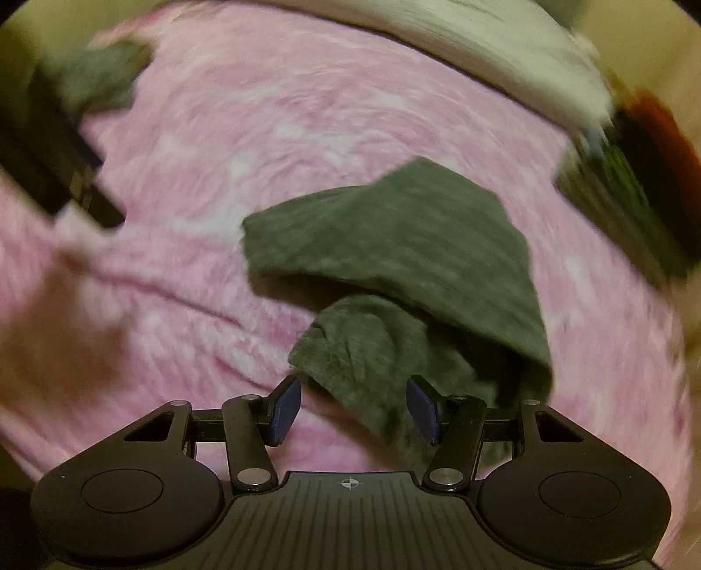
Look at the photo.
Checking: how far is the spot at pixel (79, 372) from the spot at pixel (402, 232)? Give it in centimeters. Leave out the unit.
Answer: 25
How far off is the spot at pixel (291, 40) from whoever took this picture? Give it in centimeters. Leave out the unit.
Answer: 48
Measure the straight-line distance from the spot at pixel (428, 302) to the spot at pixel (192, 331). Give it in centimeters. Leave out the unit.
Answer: 16
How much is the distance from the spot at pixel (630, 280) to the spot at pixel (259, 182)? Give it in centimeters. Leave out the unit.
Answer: 59
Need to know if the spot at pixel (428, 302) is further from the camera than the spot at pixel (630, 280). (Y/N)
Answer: N
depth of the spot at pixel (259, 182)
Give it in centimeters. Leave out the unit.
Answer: 30
